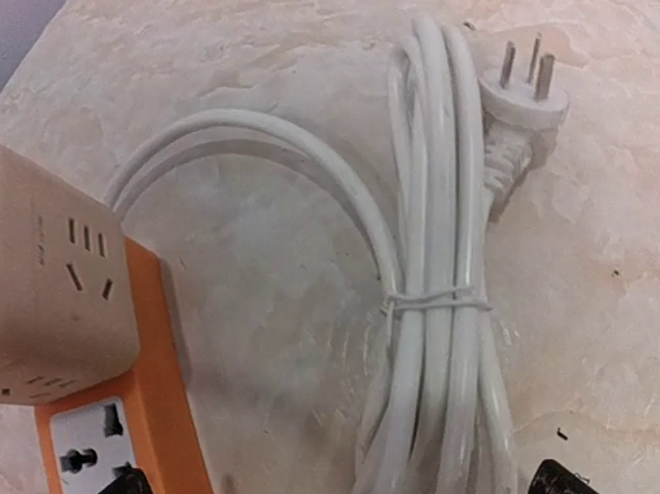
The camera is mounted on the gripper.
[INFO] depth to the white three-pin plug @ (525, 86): 0.147 m
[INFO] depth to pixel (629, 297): 0.136 m
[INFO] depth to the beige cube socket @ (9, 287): 0.083 m
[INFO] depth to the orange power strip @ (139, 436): 0.122 m
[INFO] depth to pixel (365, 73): 0.190 m
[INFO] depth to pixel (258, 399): 0.150 m
